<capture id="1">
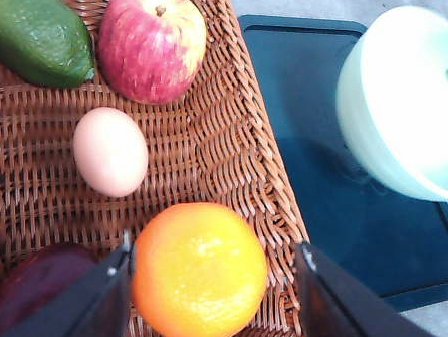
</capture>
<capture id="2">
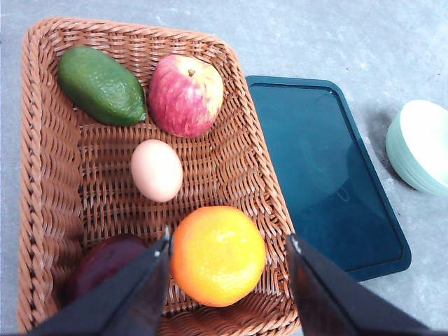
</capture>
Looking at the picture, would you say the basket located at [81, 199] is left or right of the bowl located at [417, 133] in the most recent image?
left
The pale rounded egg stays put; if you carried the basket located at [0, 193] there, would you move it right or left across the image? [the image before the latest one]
right
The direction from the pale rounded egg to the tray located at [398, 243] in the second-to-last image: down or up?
down
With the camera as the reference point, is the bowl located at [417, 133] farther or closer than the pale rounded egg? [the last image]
farther
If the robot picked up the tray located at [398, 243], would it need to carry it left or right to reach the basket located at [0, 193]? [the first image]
left
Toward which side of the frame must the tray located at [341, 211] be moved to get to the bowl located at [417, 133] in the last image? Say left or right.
right
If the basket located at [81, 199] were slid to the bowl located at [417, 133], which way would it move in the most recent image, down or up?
up
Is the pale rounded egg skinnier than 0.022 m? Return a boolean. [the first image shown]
false
